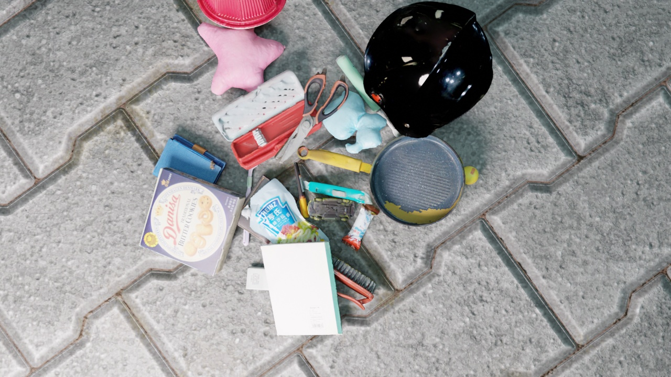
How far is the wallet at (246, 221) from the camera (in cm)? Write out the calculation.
Edge pixels: (263, 175), (262, 242)
Real size across the line of sight: about 14.5 cm
Size in pixels = sqrt((263 - 262)^2 + (242 - 175)^2) = 67 px
Focal length: about 480 px
Depth = focal length * real size / size in pixels = 480 * 14.5 / 67 = 103.9 cm
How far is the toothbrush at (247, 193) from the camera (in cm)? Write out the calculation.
Edge pixels: (250, 168), (245, 245)
Real size across the line of sight: about 17.0 cm
Size in pixels = sqrt((250 - 245)^2 + (245 - 168)^2) = 77 px
Depth = focal length * real size / size in pixels = 480 * 17.0 / 77 = 106.0 cm
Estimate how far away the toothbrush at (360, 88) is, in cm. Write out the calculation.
Edge pixels: (339, 56), (399, 135)
Real size across the line of sight: about 21.7 cm
Size in pixels = sqrt((399 - 339)^2 + (135 - 56)^2) = 99 px
Depth = focal length * real size / size in pixels = 480 * 21.7 / 99 = 105.2 cm
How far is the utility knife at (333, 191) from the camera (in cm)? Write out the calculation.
Edge pixels: (302, 183), (371, 199)
Real size across the line of sight: about 15.1 cm
Size in pixels = sqrt((371 - 302)^2 + (199 - 183)^2) = 71 px
Depth = focal length * real size / size in pixels = 480 * 15.1 / 71 = 102.1 cm
